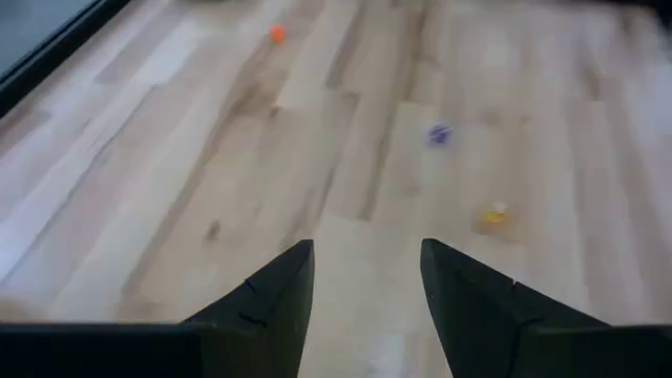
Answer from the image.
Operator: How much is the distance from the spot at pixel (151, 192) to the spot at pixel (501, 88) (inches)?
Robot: 15.3 in.
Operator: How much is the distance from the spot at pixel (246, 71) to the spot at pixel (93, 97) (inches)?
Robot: 6.7 in.
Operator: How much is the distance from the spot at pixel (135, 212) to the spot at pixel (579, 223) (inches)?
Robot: 15.4 in.
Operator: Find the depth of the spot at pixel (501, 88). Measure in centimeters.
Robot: 39.1 cm.
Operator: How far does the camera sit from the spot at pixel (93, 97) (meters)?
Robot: 0.376 m.
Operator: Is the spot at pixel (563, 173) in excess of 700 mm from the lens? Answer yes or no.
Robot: No.
